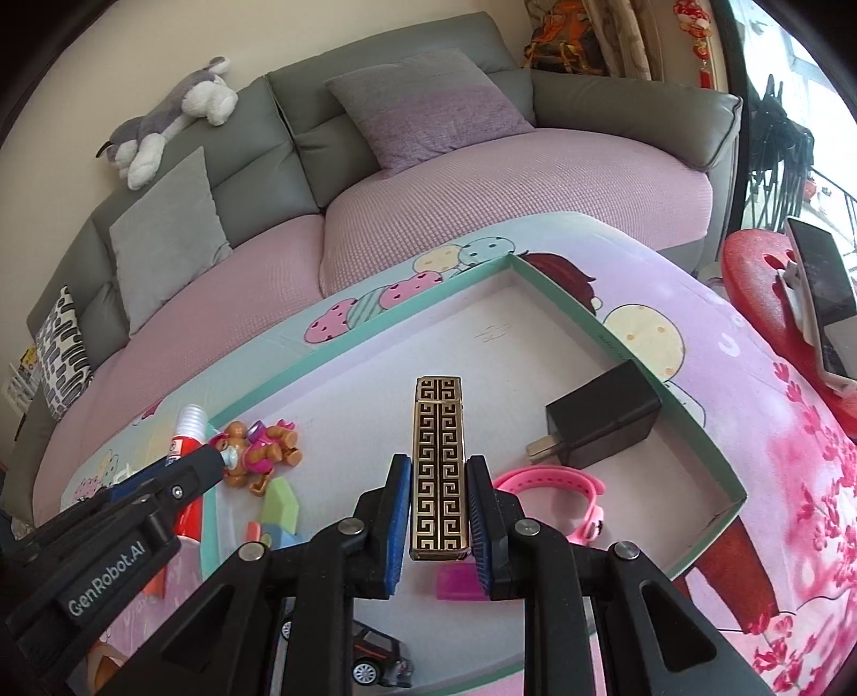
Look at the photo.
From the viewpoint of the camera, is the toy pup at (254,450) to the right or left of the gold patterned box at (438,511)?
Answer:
Left
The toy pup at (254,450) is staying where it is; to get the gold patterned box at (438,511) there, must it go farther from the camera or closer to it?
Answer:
Farther
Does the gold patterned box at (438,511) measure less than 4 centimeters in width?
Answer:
Yes
